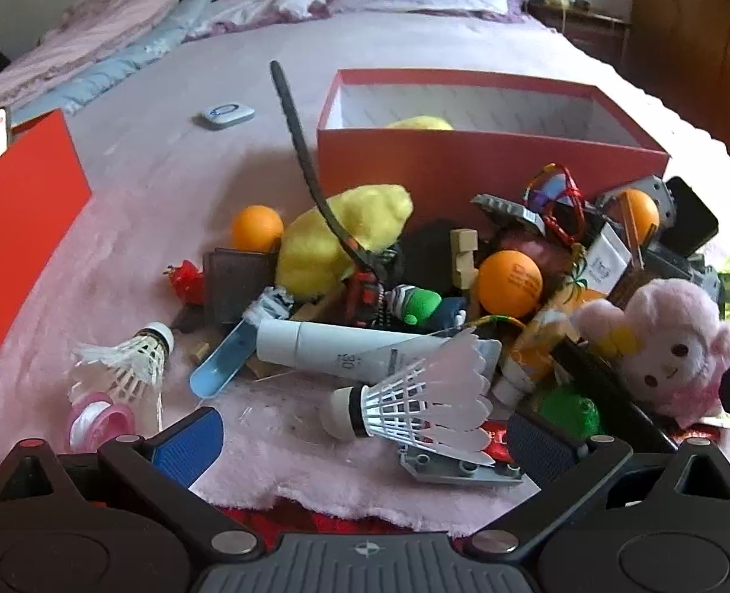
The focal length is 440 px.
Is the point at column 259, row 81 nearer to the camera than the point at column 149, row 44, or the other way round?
point at column 259, row 81
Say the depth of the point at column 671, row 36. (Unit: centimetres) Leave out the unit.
129.7
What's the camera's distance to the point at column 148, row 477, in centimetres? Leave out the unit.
7.5
